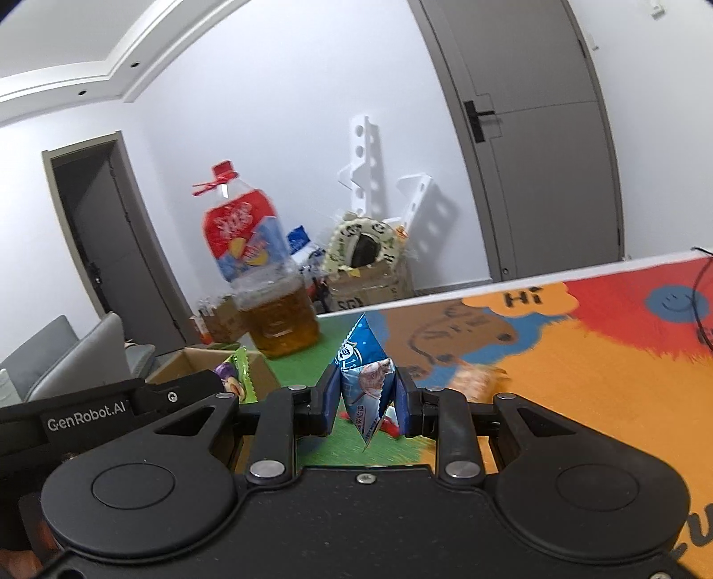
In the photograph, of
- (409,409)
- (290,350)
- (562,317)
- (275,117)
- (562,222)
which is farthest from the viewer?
(275,117)

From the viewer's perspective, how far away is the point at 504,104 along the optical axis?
140.5 centimetres

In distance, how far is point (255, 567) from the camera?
0.033m

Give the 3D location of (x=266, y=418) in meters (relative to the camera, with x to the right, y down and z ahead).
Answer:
(-0.025, 0.032, 0.077)

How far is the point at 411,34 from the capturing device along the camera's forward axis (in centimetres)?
135.9

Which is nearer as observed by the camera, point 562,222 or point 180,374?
point 180,374

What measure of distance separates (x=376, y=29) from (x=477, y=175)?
3.287ft

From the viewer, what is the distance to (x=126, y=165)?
205.8 cm

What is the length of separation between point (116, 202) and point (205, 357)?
2.825 metres

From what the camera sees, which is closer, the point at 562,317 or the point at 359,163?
the point at 562,317

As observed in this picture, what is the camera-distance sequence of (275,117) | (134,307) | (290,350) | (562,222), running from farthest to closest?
(134,307)
(275,117)
(562,222)
(290,350)

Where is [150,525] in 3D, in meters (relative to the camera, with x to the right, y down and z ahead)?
(-0.034, 0.037, 0.034)

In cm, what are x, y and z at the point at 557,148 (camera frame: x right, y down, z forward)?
(100.0, -76.4, 141.5)

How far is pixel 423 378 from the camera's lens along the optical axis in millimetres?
340

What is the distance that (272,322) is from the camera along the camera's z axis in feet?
1.514

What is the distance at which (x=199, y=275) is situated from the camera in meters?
2.599

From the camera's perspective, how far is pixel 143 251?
2360mm

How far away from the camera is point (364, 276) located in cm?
172.4

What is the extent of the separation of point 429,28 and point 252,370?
6.044 feet

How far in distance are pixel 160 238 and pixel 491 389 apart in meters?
2.842

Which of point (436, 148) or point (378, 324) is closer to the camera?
point (378, 324)

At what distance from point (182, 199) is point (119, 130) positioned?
92.6cm

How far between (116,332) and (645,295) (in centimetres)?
87.5
